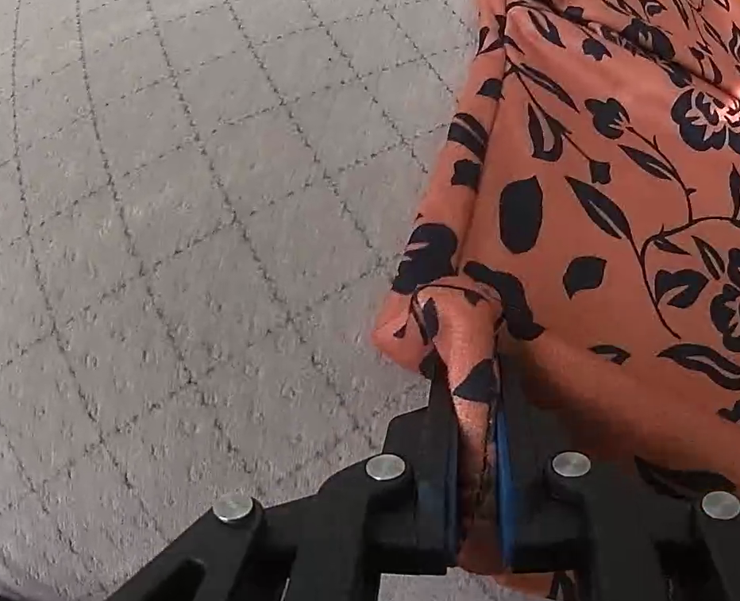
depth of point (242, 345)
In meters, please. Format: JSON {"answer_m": 0.139}
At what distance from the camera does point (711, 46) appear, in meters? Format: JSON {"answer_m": 0.223}
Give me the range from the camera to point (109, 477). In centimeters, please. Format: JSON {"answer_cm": 12.1}
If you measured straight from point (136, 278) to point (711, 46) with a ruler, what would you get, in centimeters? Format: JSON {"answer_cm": 33.7}
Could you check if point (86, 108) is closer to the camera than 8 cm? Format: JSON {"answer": false}
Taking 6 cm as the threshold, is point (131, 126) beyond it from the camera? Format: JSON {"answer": true}
